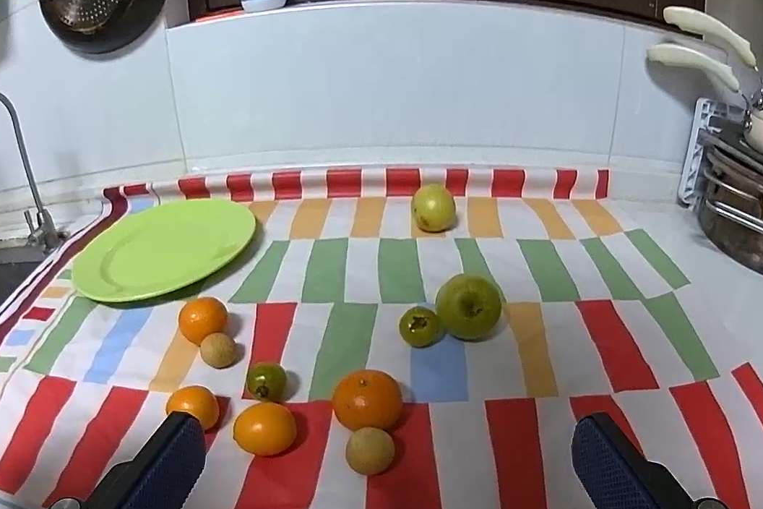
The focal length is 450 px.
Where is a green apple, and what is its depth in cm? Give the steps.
Position in the image: (469, 304)
Opposite edges: (436, 307), (501, 307)
Size in pixels = 501 − 436 = 65 px
Actual size ≈ 4.9 cm
Distance = focal length × actual size / size in pixels = 450 × 4.9 / 65 = 33.9 cm
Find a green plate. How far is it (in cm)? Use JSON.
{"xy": [160, 249], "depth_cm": 46.0}
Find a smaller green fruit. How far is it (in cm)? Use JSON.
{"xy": [420, 327], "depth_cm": 32.0}
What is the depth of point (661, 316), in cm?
34.9
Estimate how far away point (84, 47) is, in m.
0.44
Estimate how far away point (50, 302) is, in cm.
37.6
